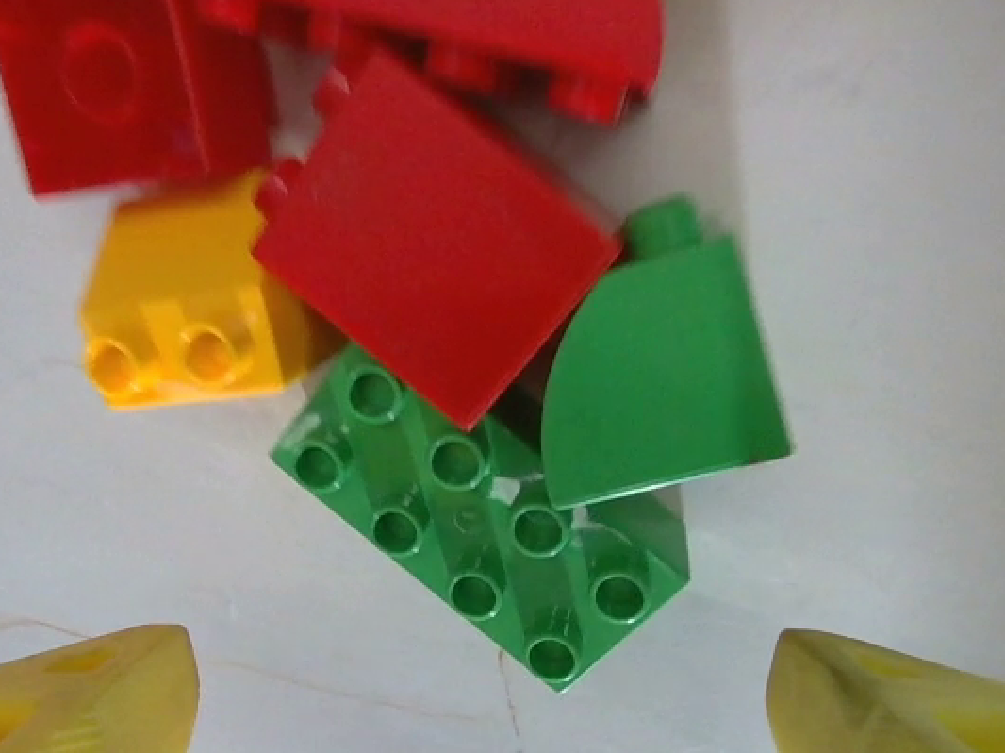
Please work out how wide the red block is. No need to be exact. 38 mm
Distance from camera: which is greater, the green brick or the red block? the green brick
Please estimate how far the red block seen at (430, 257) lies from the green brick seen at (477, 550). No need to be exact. 49 mm
